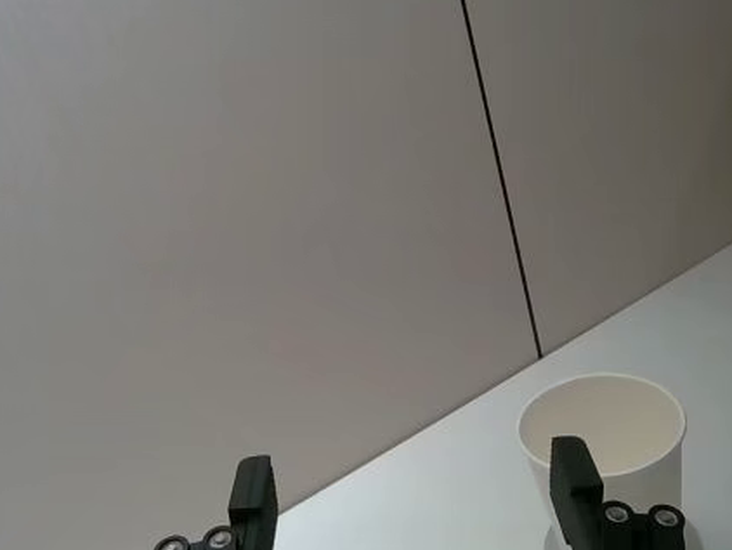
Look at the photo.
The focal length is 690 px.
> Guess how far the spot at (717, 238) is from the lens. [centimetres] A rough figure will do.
72 centimetres
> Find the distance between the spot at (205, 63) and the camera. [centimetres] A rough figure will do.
44 centimetres
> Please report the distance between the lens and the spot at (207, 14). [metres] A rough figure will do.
0.44 metres
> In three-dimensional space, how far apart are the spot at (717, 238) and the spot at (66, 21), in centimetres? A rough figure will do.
65 centimetres
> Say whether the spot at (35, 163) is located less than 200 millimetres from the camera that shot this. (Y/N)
N
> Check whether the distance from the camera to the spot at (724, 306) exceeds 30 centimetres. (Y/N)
Y
